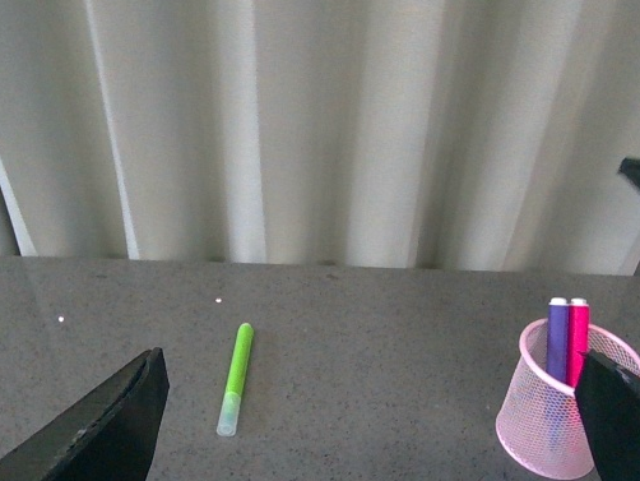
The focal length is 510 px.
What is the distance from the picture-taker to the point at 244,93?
53.9 cm

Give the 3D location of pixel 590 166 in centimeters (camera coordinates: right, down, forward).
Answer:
(32.9, -9.0, 61.8)

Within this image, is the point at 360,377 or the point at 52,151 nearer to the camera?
the point at 360,377

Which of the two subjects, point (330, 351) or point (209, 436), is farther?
point (330, 351)

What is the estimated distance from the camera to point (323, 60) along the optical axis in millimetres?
542

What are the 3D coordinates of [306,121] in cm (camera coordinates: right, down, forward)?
(-1.5, -13.1, 57.0)

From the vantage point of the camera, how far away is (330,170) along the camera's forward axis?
2.023 feet

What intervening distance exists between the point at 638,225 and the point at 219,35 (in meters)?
0.54

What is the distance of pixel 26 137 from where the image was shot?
56.0cm

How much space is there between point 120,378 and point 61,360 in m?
0.46

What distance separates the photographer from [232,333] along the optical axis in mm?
528

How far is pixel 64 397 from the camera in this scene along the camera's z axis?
44.1 centimetres

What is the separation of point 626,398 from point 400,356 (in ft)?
1.42

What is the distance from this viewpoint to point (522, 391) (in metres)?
0.38

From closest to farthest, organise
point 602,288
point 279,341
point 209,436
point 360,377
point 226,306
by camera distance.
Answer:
1. point 209,436
2. point 360,377
3. point 279,341
4. point 226,306
5. point 602,288

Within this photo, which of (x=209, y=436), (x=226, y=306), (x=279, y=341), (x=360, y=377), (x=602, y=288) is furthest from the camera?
(x=602, y=288)

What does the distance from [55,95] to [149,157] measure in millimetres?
118

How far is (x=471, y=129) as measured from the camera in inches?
23.50

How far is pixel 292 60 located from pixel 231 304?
0.27 m

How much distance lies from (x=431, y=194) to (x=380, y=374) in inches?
9.84

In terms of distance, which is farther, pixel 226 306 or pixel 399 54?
pixel 226 306

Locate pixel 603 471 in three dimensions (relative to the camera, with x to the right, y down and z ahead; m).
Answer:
(0.052, 0.042, 0.090)

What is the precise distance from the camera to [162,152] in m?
0.59
